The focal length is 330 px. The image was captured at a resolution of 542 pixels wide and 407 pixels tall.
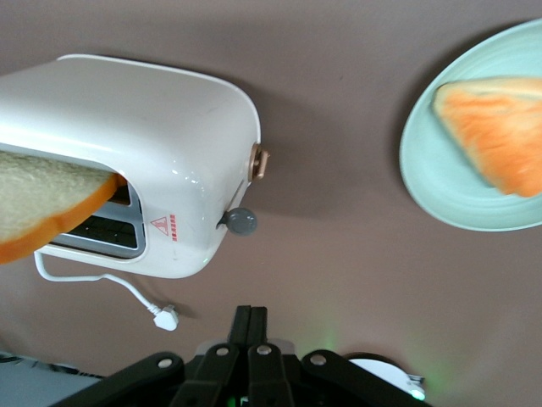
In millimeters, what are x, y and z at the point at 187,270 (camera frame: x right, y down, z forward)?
(-68, 52, 254)

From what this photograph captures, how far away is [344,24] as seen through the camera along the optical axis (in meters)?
0.28

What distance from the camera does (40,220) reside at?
0.19 metres

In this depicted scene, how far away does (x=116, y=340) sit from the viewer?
0.65 metres

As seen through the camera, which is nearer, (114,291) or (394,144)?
(394,144)

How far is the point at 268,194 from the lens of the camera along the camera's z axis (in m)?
0.40

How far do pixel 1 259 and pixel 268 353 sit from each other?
0.16m

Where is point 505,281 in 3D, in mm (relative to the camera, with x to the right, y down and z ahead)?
(291, 97, 408)

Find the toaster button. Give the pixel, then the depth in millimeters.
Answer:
(241, 220), 242 millimeters

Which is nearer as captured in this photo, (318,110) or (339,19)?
(339,19)

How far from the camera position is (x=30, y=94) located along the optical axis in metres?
0.23

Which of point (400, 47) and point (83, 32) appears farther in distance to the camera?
point (83, 32)

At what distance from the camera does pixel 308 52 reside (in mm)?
300

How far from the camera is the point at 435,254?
1.325ft

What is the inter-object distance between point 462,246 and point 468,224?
56 millimetres

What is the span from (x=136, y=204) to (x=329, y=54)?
0.698 feet

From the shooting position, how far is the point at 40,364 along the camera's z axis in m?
0.80

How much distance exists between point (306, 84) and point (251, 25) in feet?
0.24
